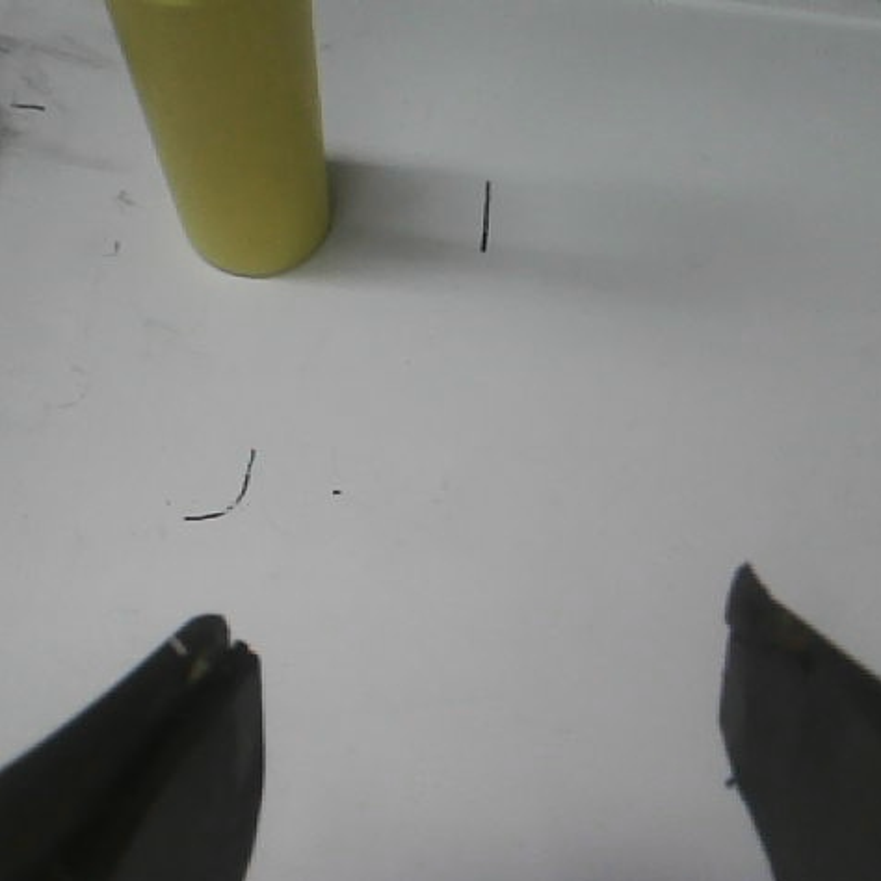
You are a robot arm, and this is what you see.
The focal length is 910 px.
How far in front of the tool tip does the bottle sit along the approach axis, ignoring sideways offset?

Roughly 0.207 m

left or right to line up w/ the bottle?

Left

